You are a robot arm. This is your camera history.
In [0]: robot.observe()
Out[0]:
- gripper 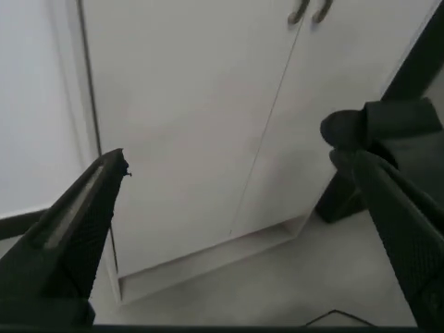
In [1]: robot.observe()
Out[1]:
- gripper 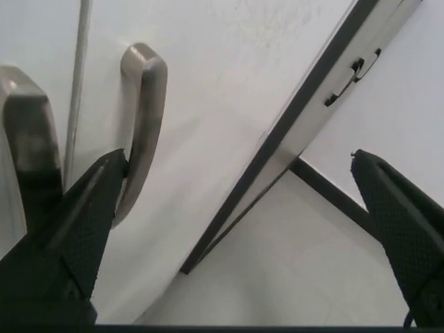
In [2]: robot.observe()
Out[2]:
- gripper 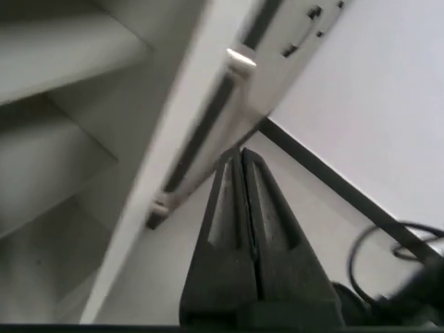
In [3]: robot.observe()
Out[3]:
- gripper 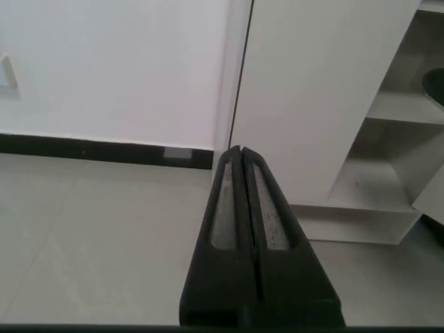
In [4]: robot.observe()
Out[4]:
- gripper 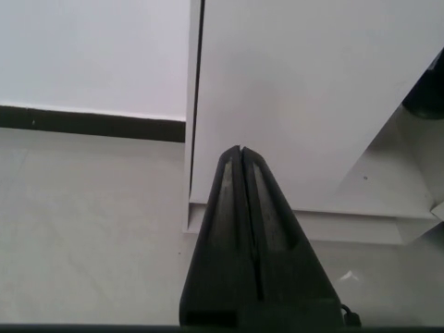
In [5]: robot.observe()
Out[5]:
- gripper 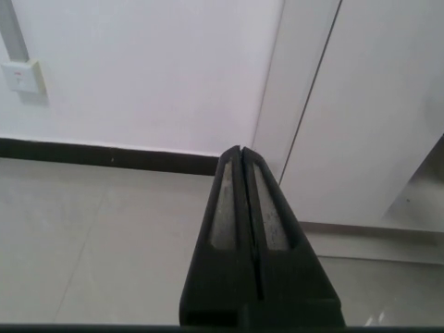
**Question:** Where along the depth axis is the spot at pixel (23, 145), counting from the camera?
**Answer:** Looks like 84.7 cm.

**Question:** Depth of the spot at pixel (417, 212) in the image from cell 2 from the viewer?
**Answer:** 100.7 cm or so.

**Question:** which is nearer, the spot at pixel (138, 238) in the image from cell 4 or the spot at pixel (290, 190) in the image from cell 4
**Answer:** Should be the spot at pixel (290, 190) in the image from cell 4.

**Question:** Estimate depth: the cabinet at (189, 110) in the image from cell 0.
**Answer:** Around 40.0 cm.

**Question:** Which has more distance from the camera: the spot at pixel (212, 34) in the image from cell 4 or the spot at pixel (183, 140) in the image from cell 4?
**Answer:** The spot at pixel (183, 140) in the image from cell 4 is the farther one.

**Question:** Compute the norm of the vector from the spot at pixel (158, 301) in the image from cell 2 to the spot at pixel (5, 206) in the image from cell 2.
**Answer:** My estimate is 51.7 cm.

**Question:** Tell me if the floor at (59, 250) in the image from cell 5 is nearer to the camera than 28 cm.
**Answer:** No

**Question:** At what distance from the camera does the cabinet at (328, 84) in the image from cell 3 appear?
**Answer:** Somewhere near 55.8 cm.

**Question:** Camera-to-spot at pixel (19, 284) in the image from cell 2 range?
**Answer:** Close to 58.4 cm.

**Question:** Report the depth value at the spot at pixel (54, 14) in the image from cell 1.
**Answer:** Roughly 8.6 cm.

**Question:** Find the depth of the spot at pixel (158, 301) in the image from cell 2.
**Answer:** Close to 83.1 cm.

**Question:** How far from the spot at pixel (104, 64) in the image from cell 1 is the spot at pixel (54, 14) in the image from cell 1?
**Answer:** Roughly 2.7 cm.

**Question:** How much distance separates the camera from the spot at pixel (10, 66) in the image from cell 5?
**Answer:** Looks like 69.7 cm.

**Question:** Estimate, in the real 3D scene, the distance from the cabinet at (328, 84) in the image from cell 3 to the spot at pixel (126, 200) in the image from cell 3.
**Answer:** roughly 60.9 cm

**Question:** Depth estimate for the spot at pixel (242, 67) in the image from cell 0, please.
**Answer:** About 40.1 cm from the camera.

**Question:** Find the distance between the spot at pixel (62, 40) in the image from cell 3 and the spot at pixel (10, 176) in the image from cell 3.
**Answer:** About 42.2 cm, straight-line.

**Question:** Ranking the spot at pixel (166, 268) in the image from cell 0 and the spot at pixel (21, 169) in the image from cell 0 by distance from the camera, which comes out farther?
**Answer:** The spot at pixel (166, 268) in the image from cell 0 is further.

